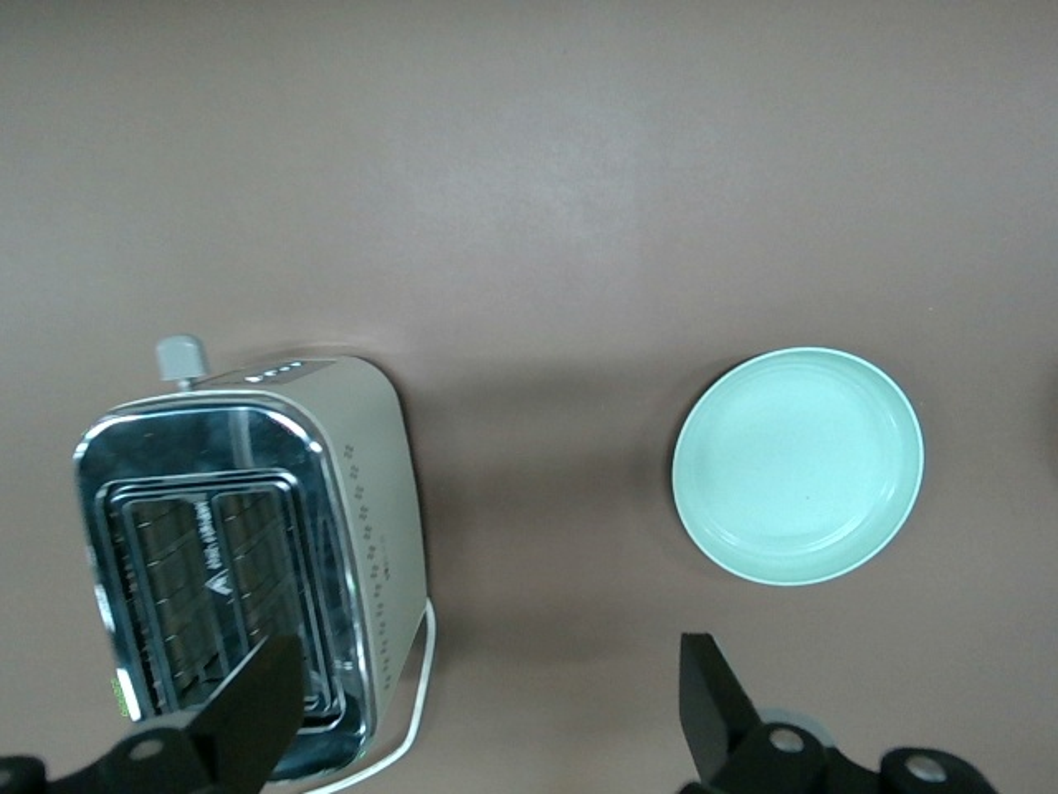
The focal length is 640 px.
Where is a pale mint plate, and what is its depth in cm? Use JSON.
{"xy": [799, 455], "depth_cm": 52.3}
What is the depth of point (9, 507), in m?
0.559
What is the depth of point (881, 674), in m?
0.570
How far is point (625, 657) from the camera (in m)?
0.573
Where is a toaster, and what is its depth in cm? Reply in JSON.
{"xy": [252, 497], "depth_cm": 36.8}
